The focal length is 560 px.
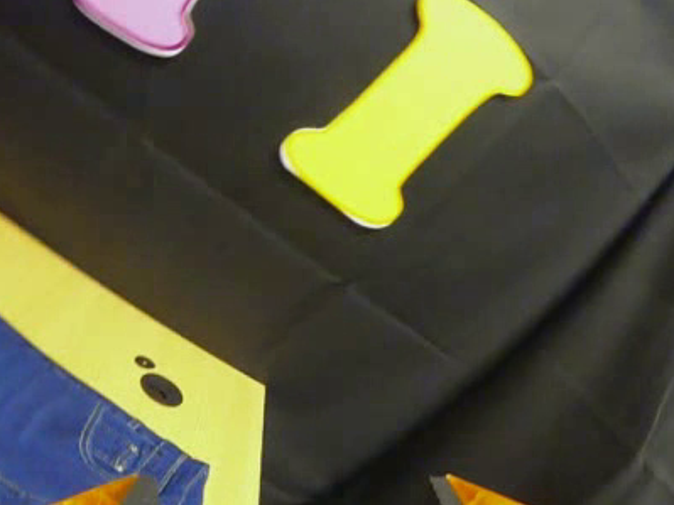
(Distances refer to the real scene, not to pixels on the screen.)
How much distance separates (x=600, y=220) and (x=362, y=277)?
1.178 ft

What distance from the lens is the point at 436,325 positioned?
2.455ft

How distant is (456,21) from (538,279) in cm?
41.8

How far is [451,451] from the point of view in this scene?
0.79 m

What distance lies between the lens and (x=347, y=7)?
51.7 centimetres

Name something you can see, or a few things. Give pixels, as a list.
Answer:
- waist [144,465]

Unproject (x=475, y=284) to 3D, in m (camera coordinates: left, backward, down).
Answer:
(-0.191, -0.725, 0.050)

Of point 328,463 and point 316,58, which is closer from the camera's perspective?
point 316,58

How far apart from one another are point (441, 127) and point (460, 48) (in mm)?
107

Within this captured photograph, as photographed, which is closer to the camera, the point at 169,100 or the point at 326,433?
the point at 169,100

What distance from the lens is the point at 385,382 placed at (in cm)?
79.3

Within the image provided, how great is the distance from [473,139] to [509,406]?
1.473 feet

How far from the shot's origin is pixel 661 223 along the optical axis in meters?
0.70

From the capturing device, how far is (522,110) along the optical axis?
0.61 meters

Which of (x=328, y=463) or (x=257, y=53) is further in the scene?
(x=328, y=463)

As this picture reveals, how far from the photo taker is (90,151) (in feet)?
1.85

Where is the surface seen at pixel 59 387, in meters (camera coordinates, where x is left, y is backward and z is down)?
(0.266, -0.462, 0.152)

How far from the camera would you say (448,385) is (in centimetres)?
81.3
